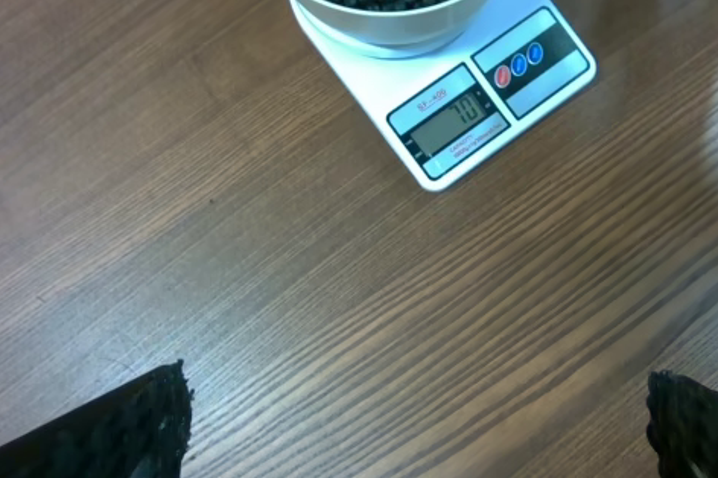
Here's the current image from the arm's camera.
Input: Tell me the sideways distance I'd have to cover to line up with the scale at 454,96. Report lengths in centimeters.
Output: Best guess: 1.5 cm to the right.
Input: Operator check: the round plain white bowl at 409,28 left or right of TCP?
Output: From what I can see, left.
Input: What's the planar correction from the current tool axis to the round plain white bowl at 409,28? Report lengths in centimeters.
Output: Move 1.2 cm to the left and 4.8 cm up.
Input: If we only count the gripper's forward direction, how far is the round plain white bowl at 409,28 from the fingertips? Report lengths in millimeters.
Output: Roughly 222 mm.
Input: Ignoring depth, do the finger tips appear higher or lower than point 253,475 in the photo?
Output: The finger tips are higher in the photo.
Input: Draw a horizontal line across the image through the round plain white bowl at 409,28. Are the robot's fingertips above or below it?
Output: In the image, the robot's fingertips are below the round plain white bowl at 409,28.
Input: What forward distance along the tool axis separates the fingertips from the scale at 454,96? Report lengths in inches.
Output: Around 10.5 in to go.
